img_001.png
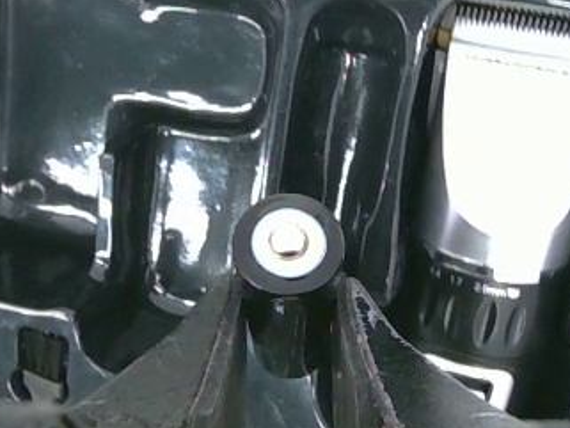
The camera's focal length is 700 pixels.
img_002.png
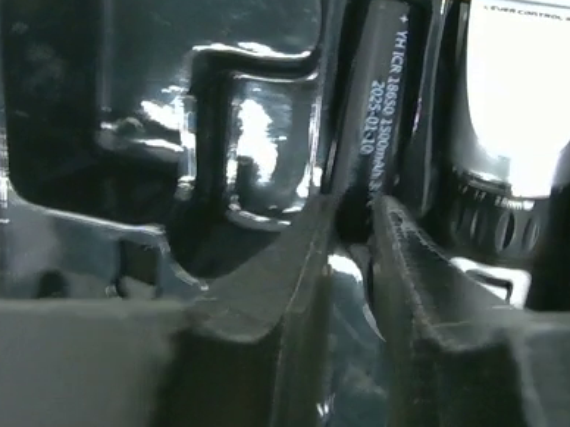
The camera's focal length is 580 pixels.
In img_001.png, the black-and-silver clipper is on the right.
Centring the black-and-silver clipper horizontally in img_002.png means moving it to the left.
